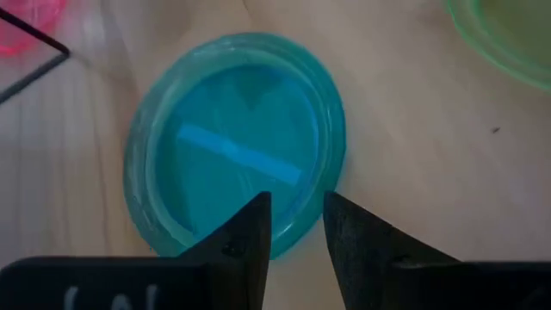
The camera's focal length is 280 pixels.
- I'm trying to figure out if the teal plate at [237, 142] or point [387, 176] is closer to the camera. Which? Tell me briefly.
- Point [387, 176], I think.
- From the camera, how far is point [224, 108]? Tell me briefly.
- 7.2 in from the camera.
- In this picture, how far from the camera is point [25, 139]? Answer in a sentence.
- It's about 10.5 in away.
- Work out how far point [193, 230] is from the camera's viewpoint. Tell me briefly.
- Close to 6.7 in.
- Compute the depth of point [137, 185] in camera coordinates. Answer in a sentence.
- That's 7.4 in.
- Which one is farther, camera-wise: point [19, 174] or point [297, 51]? Tell me briefly.
- Probably point [19, 174].
- Determine the distance from the teal plate at [237, 142] to point [25, 139]. Tell me briefly.
- Roughly 9.4 in.
